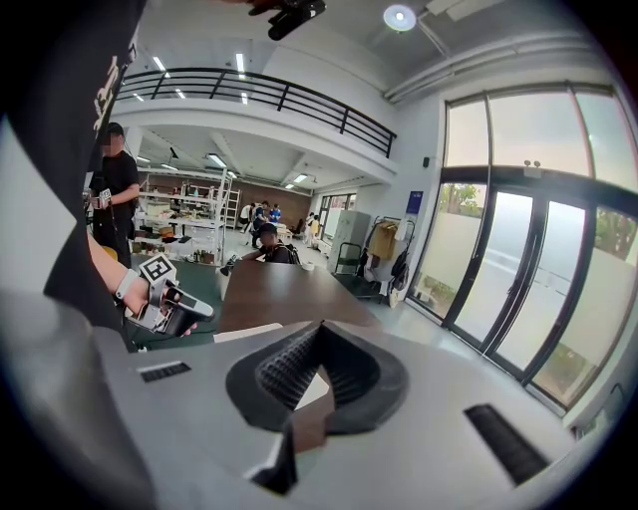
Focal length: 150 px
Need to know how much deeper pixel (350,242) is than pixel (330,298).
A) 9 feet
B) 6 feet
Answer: A
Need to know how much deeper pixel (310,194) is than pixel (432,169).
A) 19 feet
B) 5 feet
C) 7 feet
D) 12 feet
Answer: D
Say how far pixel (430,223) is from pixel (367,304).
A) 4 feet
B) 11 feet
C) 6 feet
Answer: C
